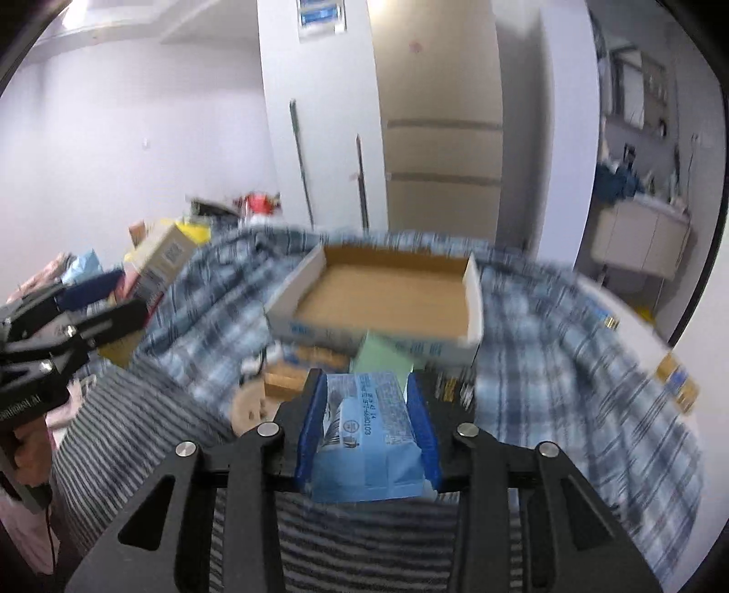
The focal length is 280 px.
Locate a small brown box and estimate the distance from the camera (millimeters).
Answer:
[296, 371], 237 millimeters

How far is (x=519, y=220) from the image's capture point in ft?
4.89

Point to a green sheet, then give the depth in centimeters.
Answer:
[387,353], 27.5 centimeters

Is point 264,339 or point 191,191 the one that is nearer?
point 264,339

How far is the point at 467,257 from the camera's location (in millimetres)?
396

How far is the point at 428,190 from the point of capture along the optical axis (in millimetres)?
1156

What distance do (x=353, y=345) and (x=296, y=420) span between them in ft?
0.72

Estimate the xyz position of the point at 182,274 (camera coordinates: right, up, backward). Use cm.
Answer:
(-32.5, 5.4, -42.7)

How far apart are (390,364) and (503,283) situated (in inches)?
9.93

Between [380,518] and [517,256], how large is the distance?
40.0 centimetres

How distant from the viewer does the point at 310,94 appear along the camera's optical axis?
1.42 metres

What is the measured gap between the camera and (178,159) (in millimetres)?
2156

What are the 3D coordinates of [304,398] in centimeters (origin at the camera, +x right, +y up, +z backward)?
(-2.1, -3.4, -9.5)

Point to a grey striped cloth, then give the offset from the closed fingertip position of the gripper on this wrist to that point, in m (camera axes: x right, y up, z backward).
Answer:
(136, 429), offset (-0.216, -0.082, -0.052)

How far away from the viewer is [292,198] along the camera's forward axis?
1927mm

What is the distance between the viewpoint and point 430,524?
14.1cm

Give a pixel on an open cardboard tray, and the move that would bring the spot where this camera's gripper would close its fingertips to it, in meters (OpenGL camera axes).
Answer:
(474, 292), offset (0.139, 0.052, -0.207)

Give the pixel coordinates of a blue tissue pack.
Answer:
(367, 438)

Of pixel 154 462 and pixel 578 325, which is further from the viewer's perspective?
pixel 578 325

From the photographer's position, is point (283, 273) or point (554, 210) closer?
point (283, 273)

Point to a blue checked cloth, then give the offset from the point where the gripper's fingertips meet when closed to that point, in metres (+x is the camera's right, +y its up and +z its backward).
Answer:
(569, 365), offset (0.232, -0.032, -0.119)

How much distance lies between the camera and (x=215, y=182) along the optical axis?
2667mm

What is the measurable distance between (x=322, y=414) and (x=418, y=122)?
121.9 centimetres
